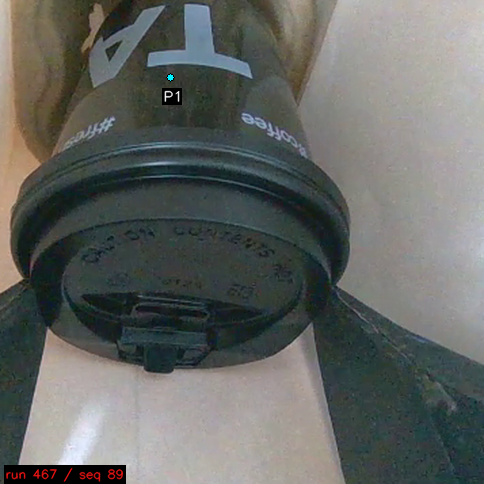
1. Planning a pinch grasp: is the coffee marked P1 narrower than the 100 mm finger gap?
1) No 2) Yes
2
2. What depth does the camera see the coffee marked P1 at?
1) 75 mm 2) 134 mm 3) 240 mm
2
